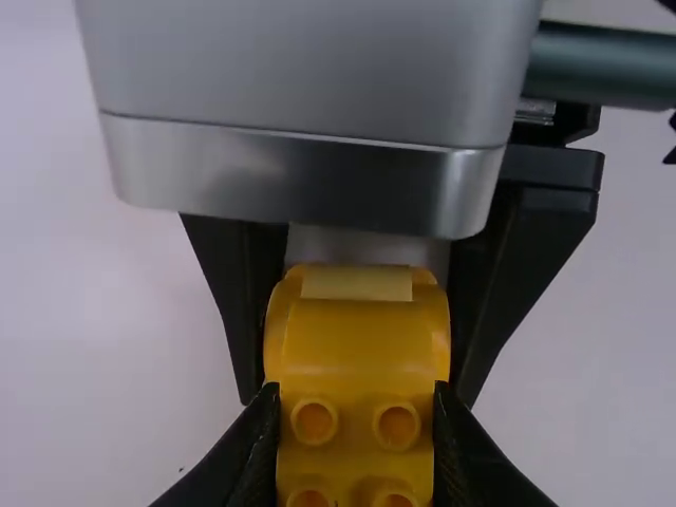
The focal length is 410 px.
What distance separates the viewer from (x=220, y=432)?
0.482ft

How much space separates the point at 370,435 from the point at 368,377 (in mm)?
11

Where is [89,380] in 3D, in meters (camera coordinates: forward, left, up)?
(0.154, 0.097, -0.047)

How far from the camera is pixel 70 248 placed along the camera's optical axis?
16.8 centimetres

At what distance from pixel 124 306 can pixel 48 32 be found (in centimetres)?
14.5

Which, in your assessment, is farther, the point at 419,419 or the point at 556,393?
the point at 556,393

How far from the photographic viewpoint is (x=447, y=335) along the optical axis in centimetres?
9.9

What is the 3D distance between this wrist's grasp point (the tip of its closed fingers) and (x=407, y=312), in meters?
0.03

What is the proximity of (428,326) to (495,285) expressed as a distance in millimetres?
25

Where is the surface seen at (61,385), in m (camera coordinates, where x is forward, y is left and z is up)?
(0.154, 0.108, -0.048)

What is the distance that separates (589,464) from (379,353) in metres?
0.10

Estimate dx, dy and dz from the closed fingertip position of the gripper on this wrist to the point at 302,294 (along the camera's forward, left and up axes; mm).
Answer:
(14, 12, 25)

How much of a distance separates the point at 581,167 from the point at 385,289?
5.5 cm

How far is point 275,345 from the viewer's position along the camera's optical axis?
3.97 inches

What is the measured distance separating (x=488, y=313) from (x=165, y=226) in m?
0.13

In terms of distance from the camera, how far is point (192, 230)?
105 millimetres

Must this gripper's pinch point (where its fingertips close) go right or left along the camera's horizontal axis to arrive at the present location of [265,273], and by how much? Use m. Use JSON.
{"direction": "left", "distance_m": 0.026}

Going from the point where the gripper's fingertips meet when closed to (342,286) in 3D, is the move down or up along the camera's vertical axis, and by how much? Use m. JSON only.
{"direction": "up", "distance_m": 0.027}

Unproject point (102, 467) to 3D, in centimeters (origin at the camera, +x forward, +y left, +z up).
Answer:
(14.6, 8.8, -7.5)

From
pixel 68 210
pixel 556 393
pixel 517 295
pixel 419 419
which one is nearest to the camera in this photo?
pixel 419 419

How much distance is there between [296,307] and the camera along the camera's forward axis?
9.8 centimetres

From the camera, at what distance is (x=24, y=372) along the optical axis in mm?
156

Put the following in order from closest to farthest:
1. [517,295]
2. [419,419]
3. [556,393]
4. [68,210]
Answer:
[419,419] → [517,295] → [556,393] → [68,210]

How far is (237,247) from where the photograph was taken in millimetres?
107

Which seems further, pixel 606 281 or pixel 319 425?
pixel 606 281

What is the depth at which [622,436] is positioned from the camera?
0.458 feet

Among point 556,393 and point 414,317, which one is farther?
point 556,393
